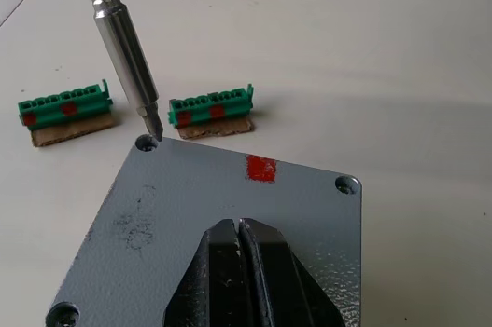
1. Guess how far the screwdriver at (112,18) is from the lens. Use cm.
9.3 cm from the camera.
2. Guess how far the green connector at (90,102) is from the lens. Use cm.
19.9 cm from the camera.
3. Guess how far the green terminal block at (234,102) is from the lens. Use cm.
20.4 cm from the camera.
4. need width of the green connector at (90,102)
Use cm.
1.5 cm
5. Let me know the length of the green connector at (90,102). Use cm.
Around 4.7 cm, longest side.
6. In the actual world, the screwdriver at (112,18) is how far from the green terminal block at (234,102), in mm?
Approximately 119 mm.
